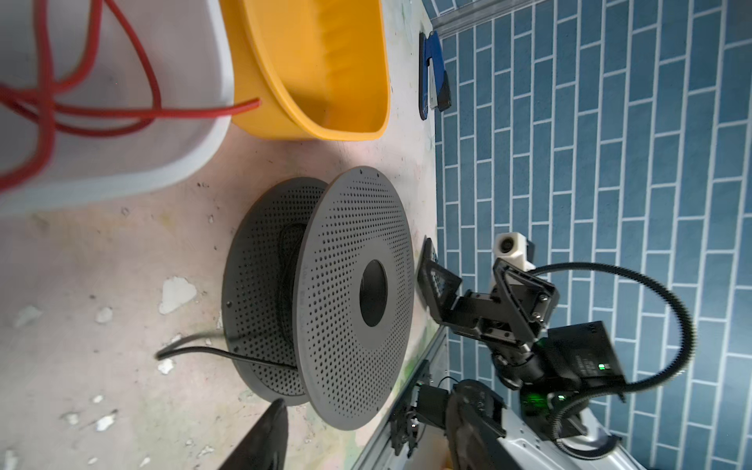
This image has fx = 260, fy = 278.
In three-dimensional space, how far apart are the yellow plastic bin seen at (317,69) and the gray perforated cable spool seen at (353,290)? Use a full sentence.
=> The estimated distance from the gray perforated cable spool seen at (353,290) to the yellow plastic bin seen at (317,69) is 20.6 centimetres.
